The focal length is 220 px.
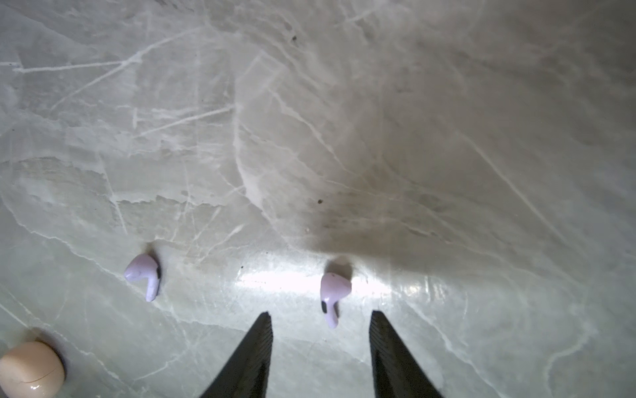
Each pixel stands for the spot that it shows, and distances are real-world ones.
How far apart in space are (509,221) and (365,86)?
0.290ft

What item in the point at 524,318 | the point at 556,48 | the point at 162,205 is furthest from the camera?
the point at 162,205

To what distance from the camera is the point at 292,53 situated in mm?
108

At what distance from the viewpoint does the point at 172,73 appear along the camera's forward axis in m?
0.12

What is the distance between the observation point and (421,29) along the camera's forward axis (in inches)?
3.76

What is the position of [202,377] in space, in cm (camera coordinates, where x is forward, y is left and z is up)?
(16.1, 8.2, -12.1)

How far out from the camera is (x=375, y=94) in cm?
10.4

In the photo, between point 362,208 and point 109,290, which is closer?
point 362,208

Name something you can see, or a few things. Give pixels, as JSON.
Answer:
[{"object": "shut peach round case", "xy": [30, 368]}]

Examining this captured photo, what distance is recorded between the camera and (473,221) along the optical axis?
106 millimetres

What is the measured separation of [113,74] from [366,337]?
0.20 metres

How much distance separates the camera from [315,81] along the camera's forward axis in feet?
0.35

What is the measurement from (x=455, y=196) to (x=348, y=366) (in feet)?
0.36

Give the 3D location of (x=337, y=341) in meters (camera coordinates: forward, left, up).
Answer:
(0.133, -0.013, -0.079)

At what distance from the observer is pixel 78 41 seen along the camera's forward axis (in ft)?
0.42

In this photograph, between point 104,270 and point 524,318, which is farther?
point 104,270

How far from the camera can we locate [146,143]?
133 millimetres

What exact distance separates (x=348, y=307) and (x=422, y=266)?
1.81 inches
